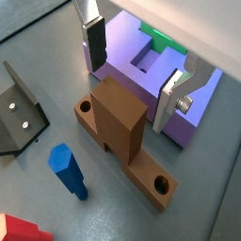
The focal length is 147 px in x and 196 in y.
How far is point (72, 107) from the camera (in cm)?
28.6
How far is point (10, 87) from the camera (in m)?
0.304
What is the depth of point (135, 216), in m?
0.201
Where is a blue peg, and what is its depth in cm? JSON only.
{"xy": [68, 169], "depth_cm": 13.3}
